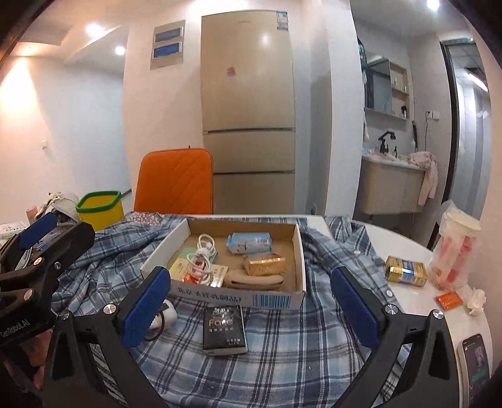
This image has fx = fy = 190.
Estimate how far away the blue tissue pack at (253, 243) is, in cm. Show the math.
Real span ≈ 8.4 cm
Endpoints: (226, 243), (271, 243)
Span in the image = 271 - 226 = 45 px
Distance = focal length · real span / span in the image = 190 · 8.4 / 45 = 35.5 cm
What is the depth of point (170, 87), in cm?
127.2
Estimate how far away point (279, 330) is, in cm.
20.5
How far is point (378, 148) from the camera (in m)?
1.44
